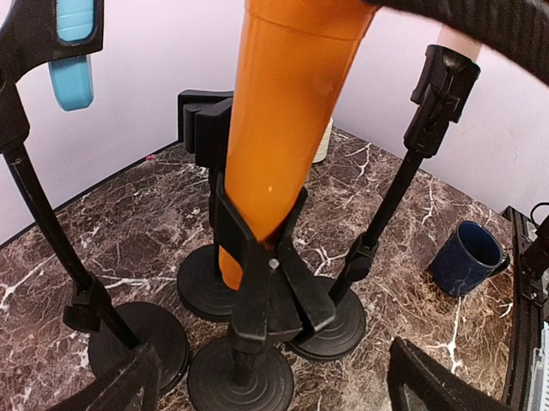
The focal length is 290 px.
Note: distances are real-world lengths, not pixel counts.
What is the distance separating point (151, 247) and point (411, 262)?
1.264ft

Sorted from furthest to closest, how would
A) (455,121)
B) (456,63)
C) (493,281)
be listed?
(493,281) > (455,121) > (456,63)

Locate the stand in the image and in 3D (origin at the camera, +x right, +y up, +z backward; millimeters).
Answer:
[265, 294], at (-1, -34, -110)

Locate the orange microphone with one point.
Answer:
[287,120]

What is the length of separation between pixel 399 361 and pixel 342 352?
0.785 feet

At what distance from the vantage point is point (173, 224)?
0.415 m

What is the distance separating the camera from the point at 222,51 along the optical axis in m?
0.579

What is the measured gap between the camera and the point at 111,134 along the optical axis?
46.0cm

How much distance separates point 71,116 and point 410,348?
495mm

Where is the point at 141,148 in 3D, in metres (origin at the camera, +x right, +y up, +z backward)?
(-0.248, 0.114, -0.535)

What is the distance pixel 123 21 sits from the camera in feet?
1.186

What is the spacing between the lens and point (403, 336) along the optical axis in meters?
0.321

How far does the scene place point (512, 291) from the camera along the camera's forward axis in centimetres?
38.3

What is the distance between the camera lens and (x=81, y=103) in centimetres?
11.7

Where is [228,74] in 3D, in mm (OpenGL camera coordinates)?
(-90, 307, -634)

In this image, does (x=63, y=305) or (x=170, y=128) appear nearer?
(x=63, y=305)

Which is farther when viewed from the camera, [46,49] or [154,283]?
[154,283]

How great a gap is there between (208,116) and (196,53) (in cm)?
44.1

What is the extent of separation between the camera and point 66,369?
0.236 m
